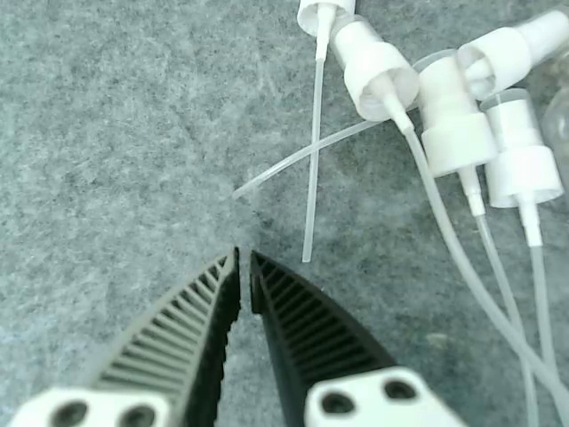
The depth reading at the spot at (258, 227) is 0.146m.
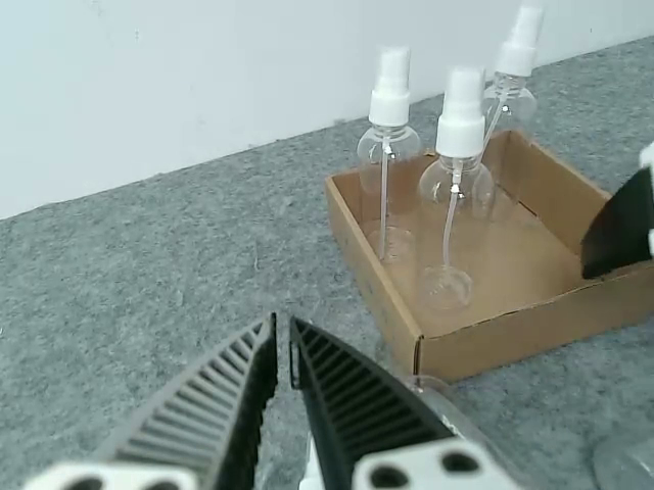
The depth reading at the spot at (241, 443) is 0.092m.
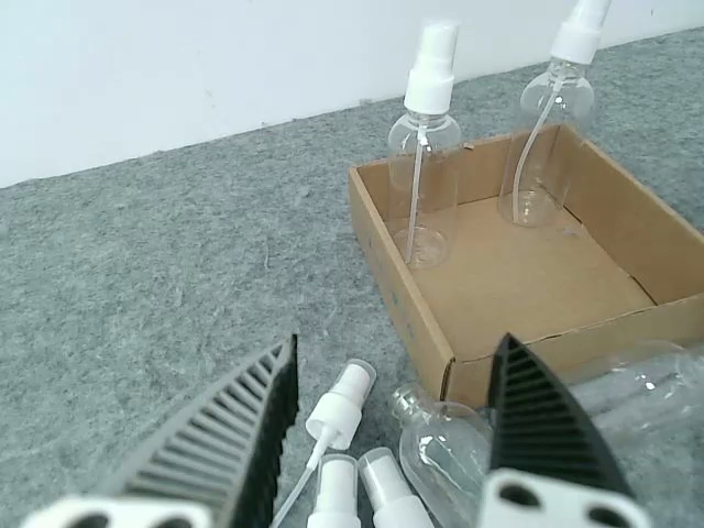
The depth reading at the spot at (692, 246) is 0.276m.
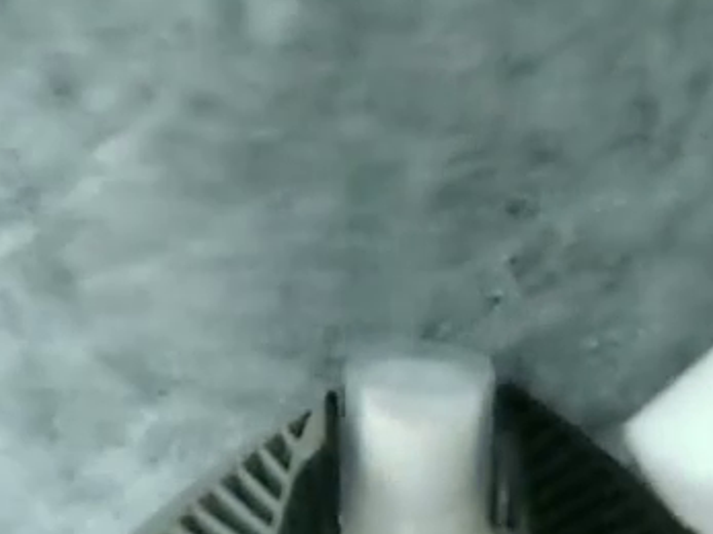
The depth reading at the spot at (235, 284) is 0.111m.
